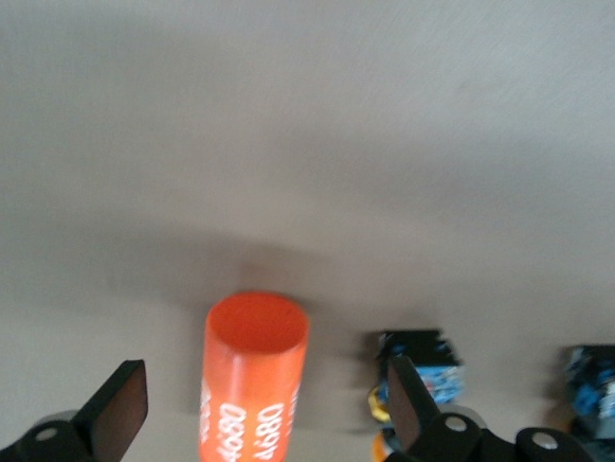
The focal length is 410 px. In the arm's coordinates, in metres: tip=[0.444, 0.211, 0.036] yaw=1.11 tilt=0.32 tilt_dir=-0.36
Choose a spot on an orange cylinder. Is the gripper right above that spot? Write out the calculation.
Orange cylinder: pixel (255, 329)
Spot straight below the gripper: (269, 360)
Error right in the image: about -0.006 m
Error up in the image: about 0.006 m
Image right, in the arm's axes = (cos(yaw), sin(yaw)) = (cos(1.11), sin(1.11)) = (0.445, 0.896)
Image up, in the arm's axes = (-sin(yaw), cos(yaw)) = (-0.896, 0.445)
Move = error right * image right + error up * image up = -0.006 * (0.445, 0.896) + 0.006 * (-0.896, 0.445) = (-0.008, -0.003) m
Target = tip + move = (0.444, 0.211) + (-0.008, -0.003) = (0.436, 0.208) m
Distance to move = sqrt((-0.008)^2 + (-0.003)^2) = 0.009 m
Lined up (within 0.02 m)? 0.009 < 0.02, so yes
